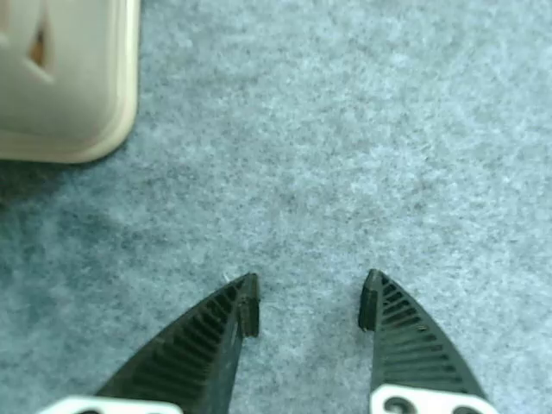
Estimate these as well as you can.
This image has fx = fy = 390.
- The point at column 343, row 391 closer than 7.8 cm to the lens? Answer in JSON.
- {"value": false}
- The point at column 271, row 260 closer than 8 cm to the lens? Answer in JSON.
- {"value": false}
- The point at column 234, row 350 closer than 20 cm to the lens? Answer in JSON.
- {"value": true}
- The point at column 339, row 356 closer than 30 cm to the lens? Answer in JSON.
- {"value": true}
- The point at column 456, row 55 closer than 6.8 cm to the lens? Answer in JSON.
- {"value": false}
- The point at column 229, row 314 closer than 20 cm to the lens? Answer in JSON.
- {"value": true}
